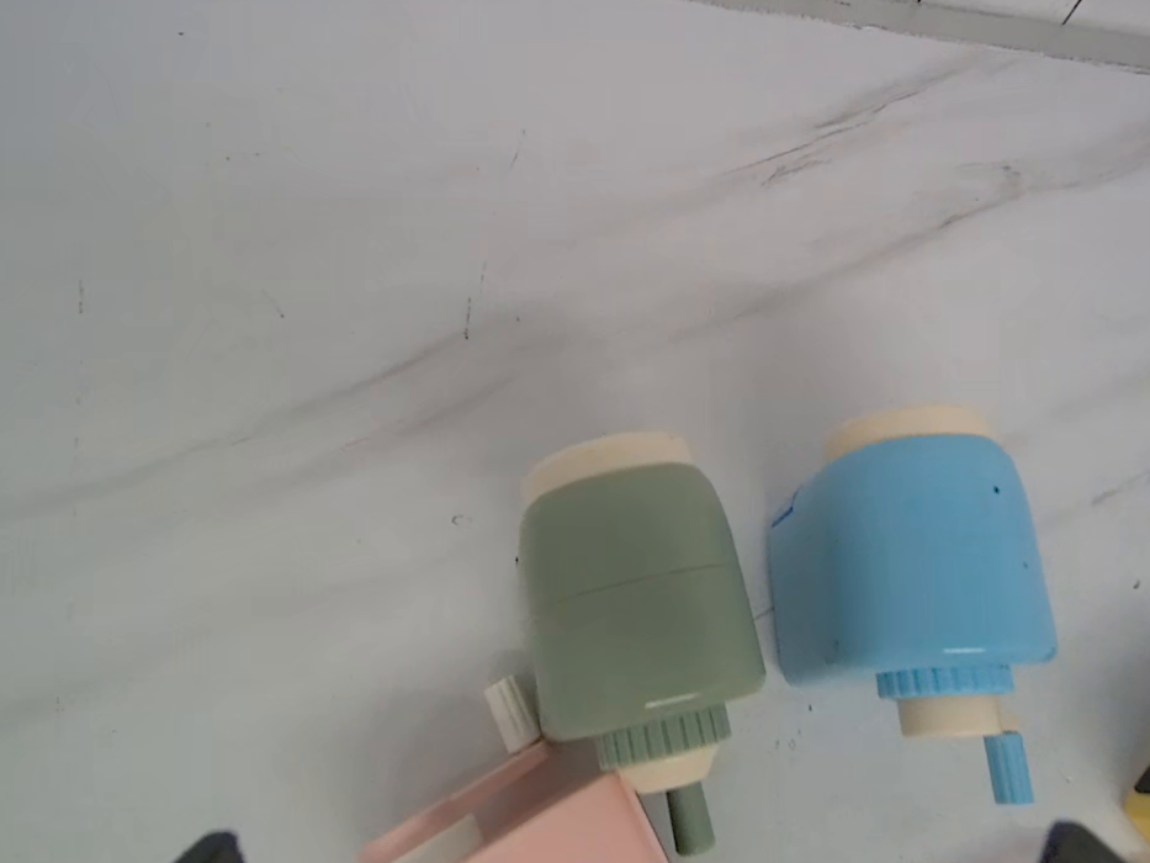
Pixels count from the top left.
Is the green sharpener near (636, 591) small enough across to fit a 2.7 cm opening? no
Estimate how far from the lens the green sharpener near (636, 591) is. 195 mm
